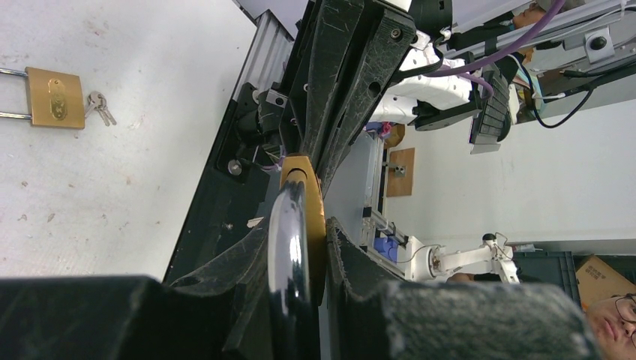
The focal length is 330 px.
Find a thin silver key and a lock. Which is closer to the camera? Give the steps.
Thin silver key: pixel (102, 108), depth ~ 42.7 cm
Lock: pixel (54, 88), depth ~ 37.7 cm
Depths: 37.7 < 42.7
Closer to the camera: lock
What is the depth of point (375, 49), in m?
0.190
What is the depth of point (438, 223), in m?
2.530
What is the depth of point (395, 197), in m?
2.837
